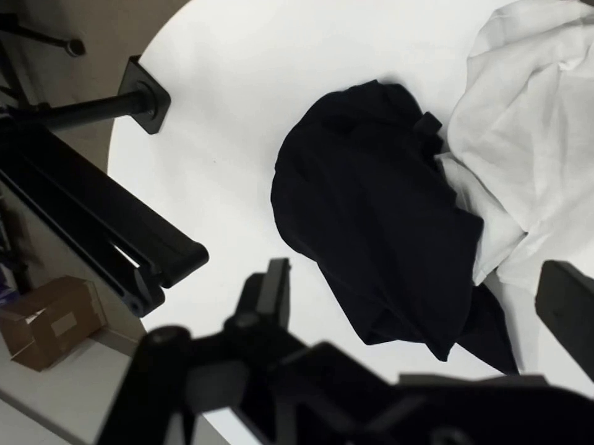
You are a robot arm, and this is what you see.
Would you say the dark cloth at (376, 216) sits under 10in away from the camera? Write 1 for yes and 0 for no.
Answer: 0
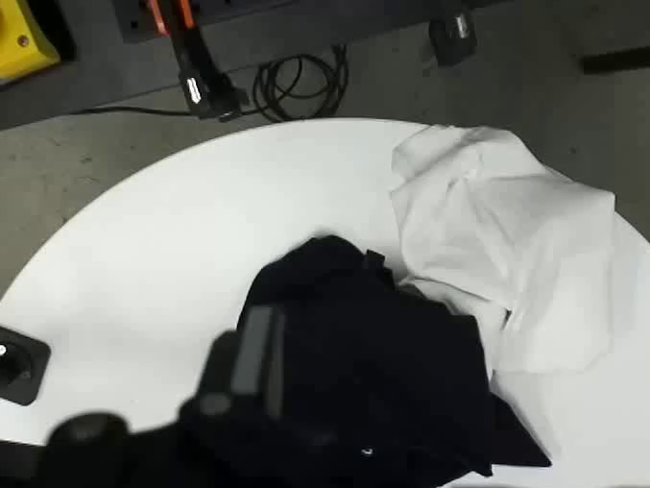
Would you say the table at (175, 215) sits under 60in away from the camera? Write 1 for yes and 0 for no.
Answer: 1
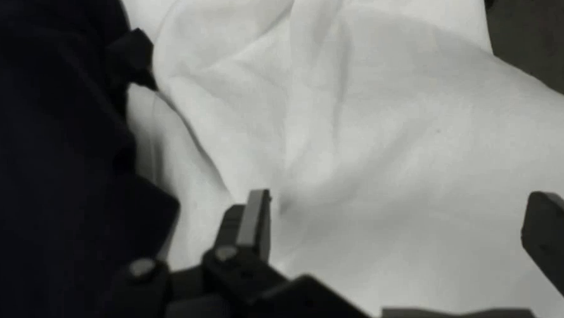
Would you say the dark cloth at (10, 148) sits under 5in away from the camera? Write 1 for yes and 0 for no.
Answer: 0
